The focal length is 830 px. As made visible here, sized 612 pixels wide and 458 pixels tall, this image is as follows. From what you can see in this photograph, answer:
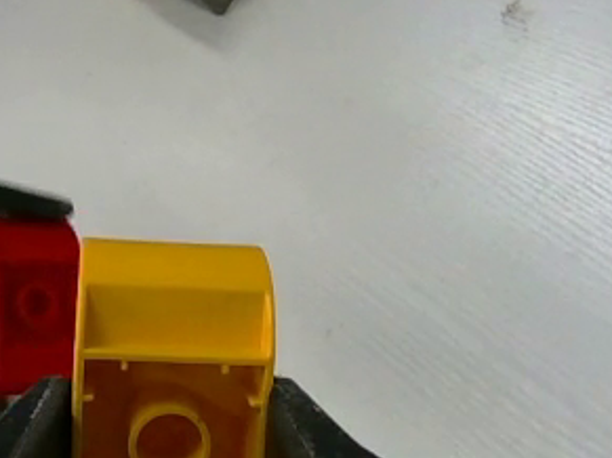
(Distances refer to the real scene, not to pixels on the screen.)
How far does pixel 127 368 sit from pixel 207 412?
0.015 metres

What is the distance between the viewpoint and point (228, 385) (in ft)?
0.427

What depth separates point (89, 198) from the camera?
540 millimetres

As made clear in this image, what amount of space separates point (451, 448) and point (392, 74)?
194 millimetres

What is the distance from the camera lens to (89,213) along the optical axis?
53.5 centimetres

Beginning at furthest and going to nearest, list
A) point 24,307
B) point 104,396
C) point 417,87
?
point 417,87 > point 24,307 > point 104,396

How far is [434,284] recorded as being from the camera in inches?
15.72

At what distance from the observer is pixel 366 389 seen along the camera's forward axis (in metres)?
0.398

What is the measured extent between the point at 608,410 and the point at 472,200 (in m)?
0.111

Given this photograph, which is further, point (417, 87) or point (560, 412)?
point (417, 87)

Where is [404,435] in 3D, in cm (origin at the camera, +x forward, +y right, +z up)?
(38.2, 4.4, -9.4)

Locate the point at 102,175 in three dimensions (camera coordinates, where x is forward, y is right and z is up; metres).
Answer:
(0.540, -0.135, 0.036)

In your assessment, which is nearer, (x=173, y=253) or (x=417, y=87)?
(x=173, y=253)

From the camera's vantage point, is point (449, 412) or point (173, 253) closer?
point (173, 253)

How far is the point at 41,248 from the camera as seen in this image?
25.9cm

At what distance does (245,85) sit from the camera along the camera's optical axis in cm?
50.0

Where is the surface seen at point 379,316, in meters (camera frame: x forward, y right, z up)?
(0.407, 0.034, -0.042)

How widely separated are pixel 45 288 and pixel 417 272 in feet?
0.660

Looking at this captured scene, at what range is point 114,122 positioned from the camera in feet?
1.807

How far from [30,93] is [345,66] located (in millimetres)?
271

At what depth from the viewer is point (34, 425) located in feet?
0.360

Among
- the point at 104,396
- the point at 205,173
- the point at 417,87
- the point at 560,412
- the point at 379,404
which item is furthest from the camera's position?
the point at 205,173

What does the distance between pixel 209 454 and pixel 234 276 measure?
29 mm
